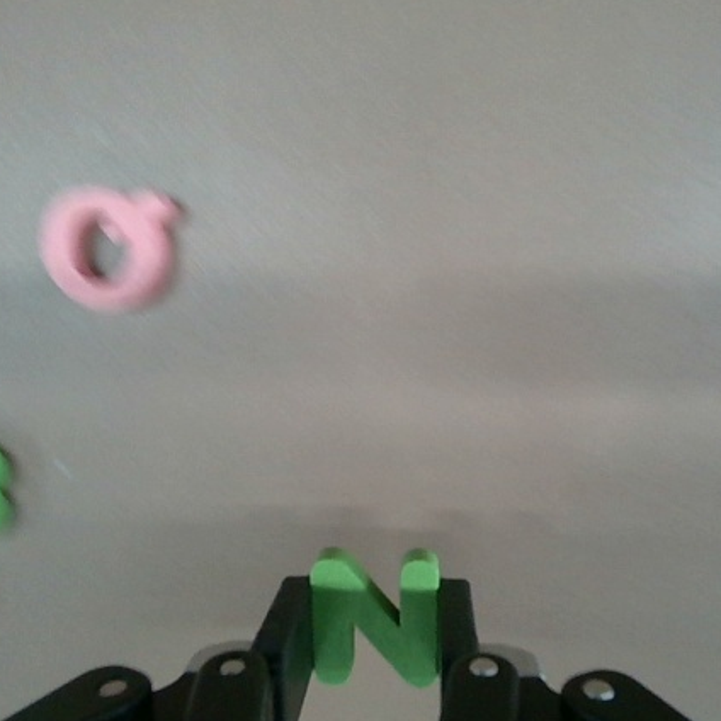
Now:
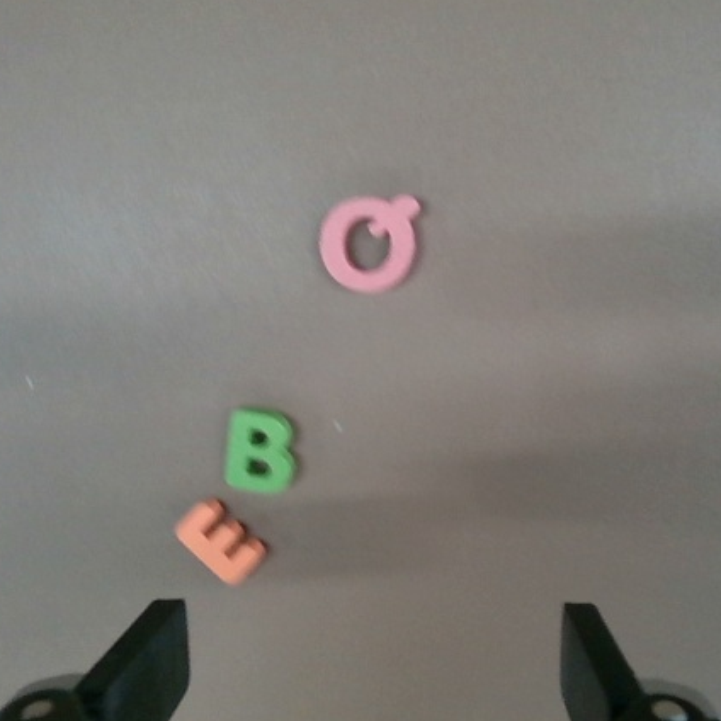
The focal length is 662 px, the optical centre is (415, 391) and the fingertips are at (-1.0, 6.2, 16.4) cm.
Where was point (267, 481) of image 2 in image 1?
out of view
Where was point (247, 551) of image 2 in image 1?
out of view
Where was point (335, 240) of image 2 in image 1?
[58, 237]
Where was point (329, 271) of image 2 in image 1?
[50, 275]
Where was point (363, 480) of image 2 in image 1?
[88, 538]
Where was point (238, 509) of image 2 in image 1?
out of view
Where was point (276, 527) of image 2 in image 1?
out of view
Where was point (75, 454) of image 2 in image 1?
out of view
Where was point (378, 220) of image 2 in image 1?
[114, 218]
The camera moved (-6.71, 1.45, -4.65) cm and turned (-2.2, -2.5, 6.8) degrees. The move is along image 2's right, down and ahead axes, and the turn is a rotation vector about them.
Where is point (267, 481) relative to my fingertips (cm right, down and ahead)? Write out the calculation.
Same point in image 1: out of view, so can't triangulate
Depth ≈ 25.2 cm
Right of the camera = (x - centre x) · depth / focal length = (267 - 415) · 25.2 / 662 = -5.6 cm
Down from the camera = (y - centre y) · depth / focal length = (481 - 391) · 25.2 / 662 = 3.4 cm
Offset = (right, down, depth) - fingertips = (-5.6, 3.4, 25.2) - (-1.0, 6.2, 16.4) = (-4.6, -2.8, 8.8) cm
Between the fingers? no
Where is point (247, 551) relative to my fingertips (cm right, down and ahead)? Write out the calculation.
Same point in image 1: out of view, so can't triangulate
Depth ≈ 26.1 cm
Right of the camera = (x - centre x) · depth / focal length = (247 - 415) · 26.1 / 662 = -6.6 cm
Down from the camera = (y - centre y) · depth / focal length = (551 - 391) · 26.1 / 662 = 6.3 cm
Offset = (right, down, depth) - fingertips = (-6.6, 6.3, 26.1) - (-1.0, 6.2, 16.4) = (-5.6, 0.1, 9.7) cm
Between the fingers? no
